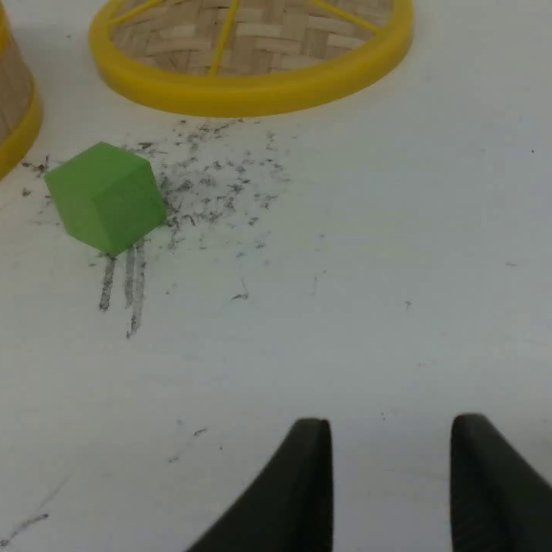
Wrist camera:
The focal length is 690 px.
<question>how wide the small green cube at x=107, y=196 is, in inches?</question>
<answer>The small green cube at x=107, y=196: about 2 in.</answer>
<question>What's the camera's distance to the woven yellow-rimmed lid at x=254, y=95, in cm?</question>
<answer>Maybe 40 cm.</answer>
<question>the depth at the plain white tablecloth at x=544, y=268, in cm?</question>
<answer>Around 31 cm.</answer>
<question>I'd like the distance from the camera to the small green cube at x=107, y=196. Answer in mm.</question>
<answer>313 mm from the camera.</answer>
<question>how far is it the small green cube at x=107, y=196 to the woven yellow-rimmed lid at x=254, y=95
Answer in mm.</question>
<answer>approx 126 mm</answer>
